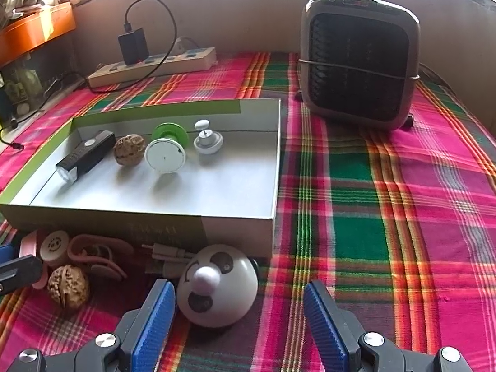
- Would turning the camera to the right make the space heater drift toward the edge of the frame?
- no
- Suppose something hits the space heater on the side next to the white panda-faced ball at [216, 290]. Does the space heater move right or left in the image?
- right
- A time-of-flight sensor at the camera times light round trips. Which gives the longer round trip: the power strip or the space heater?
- the power strip
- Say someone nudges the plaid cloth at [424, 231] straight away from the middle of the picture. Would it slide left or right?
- right
